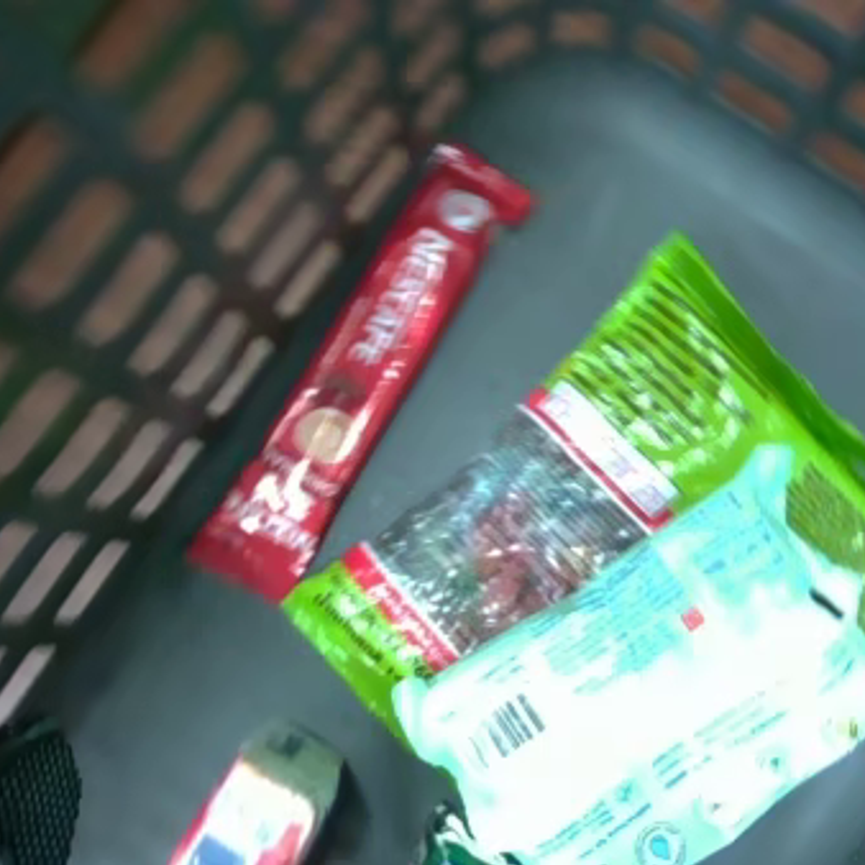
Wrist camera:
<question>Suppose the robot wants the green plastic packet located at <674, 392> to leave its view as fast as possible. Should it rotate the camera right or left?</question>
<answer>left</answer>
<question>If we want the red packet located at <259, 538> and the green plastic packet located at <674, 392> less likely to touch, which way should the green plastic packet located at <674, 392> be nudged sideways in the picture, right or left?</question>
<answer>right</answer>
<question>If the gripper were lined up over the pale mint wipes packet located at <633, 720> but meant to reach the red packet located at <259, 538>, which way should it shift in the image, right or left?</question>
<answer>left</answer>
